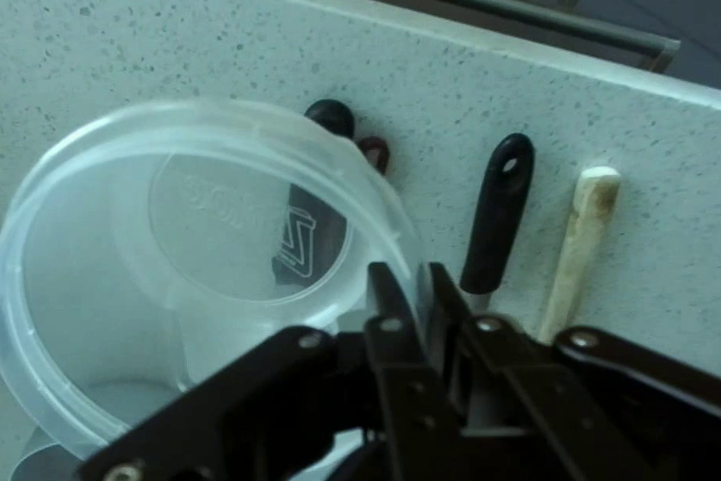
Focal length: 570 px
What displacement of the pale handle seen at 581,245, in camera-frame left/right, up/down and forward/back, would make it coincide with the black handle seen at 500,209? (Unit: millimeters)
Left: 59 millimetres, up: 21 millimetres, back: 25 millimetres.
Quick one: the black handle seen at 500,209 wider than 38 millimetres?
No.
